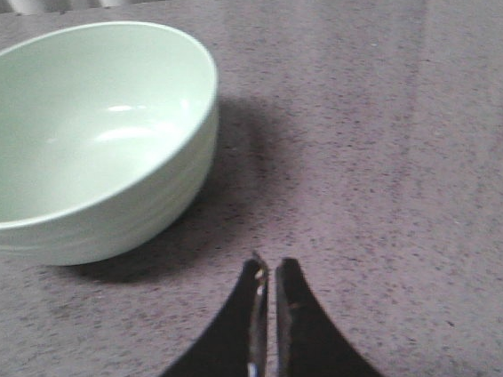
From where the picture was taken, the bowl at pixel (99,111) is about 36 cm away.
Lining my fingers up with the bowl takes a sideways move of 14 cm to the left.
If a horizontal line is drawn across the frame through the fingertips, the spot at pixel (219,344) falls below it.
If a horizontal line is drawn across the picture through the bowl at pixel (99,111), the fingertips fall below it.
